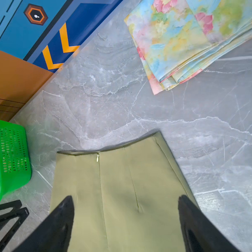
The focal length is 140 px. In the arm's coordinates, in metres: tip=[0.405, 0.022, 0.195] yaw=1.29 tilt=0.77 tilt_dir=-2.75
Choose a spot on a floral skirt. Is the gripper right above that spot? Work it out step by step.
Floral skirt: pixel (180, 39)
Where the gripper would land: (176, 162)
Error right in the image: about 0.017 m
Error up in the image: about 0.201 m
Image right, in the arm's axes = (cos(yaw), sin(yaw)) = (cos(1.29), sin(1.29)) = (0.277, 0.961)
Image up, in the arm's axes = (-sin(yaw), cos(yaw)) = (-0.961, 0.277)
Move = error right * image right + error up * image up = 0.017 * (0.277, 0.961) + 0.201 * (-0.961, 0.277) = (-0.188, 0.072) m
Target = tip + move = (0.405, 0.022) + (-0.188, 0.072) = (0.217, 0.094) m
Length of the move = sqrt((-0.188)^2 + 0.072^2) = 0.201 m
Lined up (within 0.02 m)? 0.201 >= 0.02, so no
